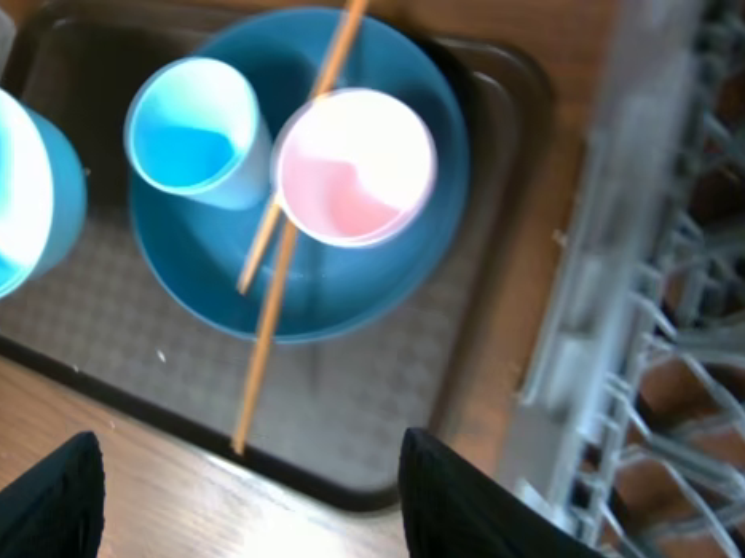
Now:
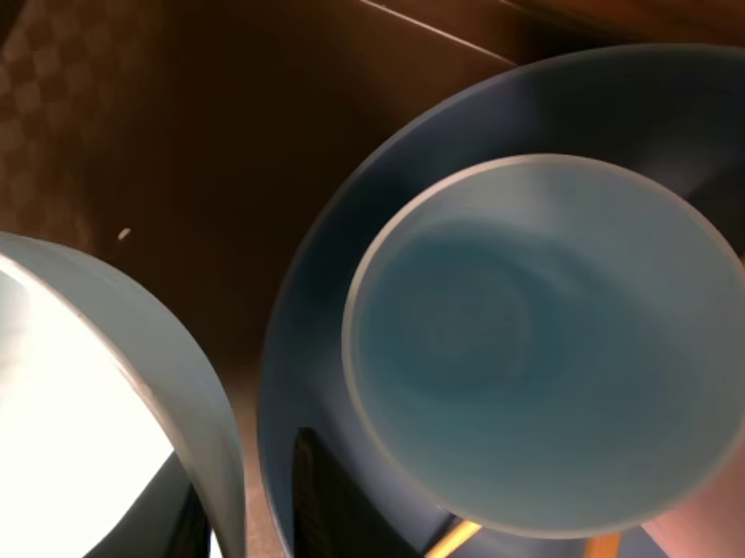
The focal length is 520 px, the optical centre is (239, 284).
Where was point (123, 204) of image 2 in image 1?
[85, 157]
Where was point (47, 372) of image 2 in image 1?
[34, 193]
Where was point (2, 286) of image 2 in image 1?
[14, 164]
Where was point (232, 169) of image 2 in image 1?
hidden
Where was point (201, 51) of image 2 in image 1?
[111, 74]
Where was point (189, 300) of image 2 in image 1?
[121, 195]
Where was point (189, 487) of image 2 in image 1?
on the gripper
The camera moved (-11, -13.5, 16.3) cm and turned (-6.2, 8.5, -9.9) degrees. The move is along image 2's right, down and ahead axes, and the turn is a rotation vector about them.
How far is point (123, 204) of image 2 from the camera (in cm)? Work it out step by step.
In image 1: (85, 157)
Lens distortion: small
Without the rotation = (85, 157) rotated by (6.2, -8.5, 9.9) degrees = (21, 52)
Shift in y = 52 − 204 = -152 px
Pixels from centre = 52 − 284 = -232 px
Depth = (focal length × move down − pixels from centre × move ahead) ÷ shift = (520 × (-13.5) − (-232) × 16.3) ÷ (-152) = (-7020 − (-3781.6)) ÷ (-152) = -3238.4 ÷ (-152) = 21.3 cm
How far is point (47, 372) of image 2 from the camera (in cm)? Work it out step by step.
In image 1: (34, 193)
Lens distortion: small
Without the rotation = (34, 193) rotated by (6.2, -8.5, 9.9) degrees = (-43, 80)
Shift in y = 80 − 372 = -292 px
Pixels from centre = 80 − 284 = -204 px
Depth = (focal length × move down − pixels from centre × move ahead) ÷ shift = (520 × (-13.5) − (-204) × 16.3) ÷ (-292) = (-7020 − (-3325.2)) ÷ (-292) = -3694.8 ÷ (-292) = 12.7 cm
